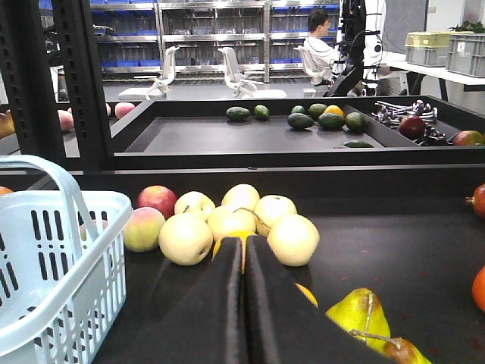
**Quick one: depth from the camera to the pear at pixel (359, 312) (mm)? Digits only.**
400

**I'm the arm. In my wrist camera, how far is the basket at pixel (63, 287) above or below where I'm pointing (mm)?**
down: 140

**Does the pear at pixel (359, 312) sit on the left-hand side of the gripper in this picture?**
No.

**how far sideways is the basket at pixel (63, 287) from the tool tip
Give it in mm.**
left: 151

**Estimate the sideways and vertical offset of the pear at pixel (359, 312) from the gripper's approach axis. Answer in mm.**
right: 128, down: 213

